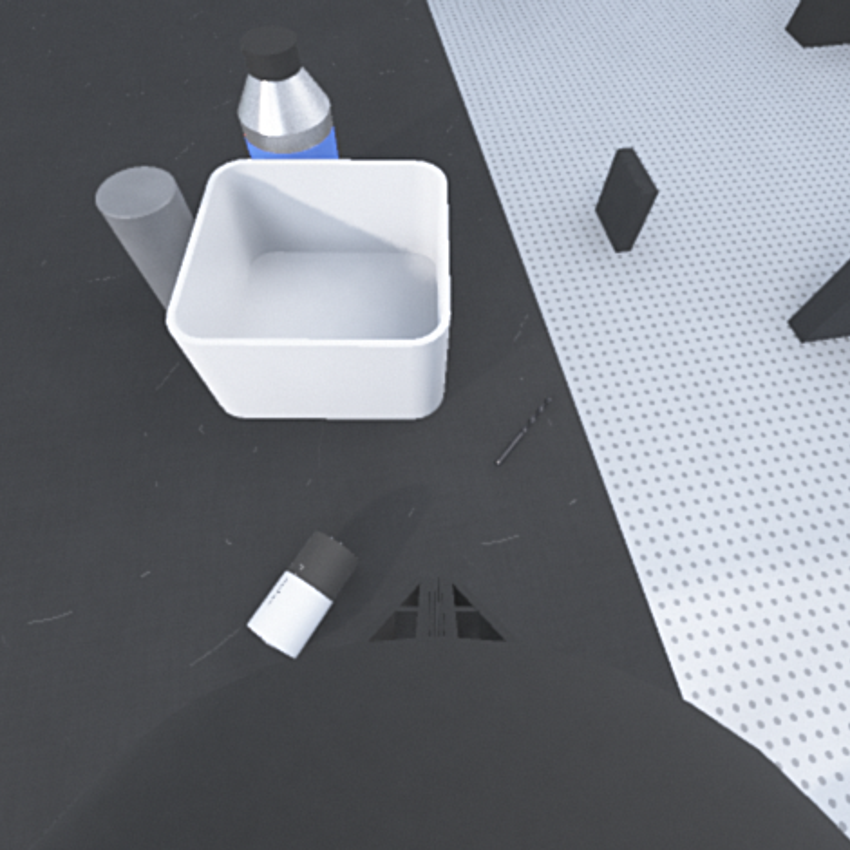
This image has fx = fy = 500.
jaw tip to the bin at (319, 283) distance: 0.252m
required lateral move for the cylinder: left
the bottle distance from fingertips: 0.279m
